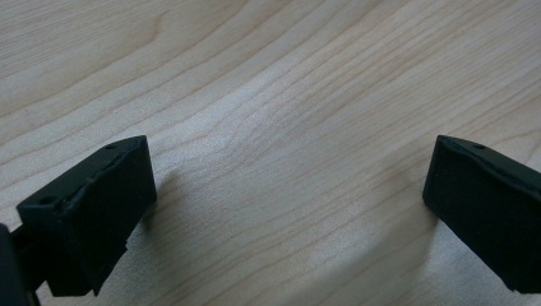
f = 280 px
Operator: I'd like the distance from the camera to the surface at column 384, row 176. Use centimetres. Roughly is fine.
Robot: It's 10 cm away.
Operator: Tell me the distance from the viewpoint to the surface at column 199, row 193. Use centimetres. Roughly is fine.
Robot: Around 10 cm.
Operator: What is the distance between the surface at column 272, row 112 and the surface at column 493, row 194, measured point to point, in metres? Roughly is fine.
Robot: Straight line: 0.07 m.
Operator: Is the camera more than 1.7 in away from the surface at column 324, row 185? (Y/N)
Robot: Y
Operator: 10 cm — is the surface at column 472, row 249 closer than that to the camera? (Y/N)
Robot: Y
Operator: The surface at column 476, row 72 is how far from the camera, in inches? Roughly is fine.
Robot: The depth is 5 in.
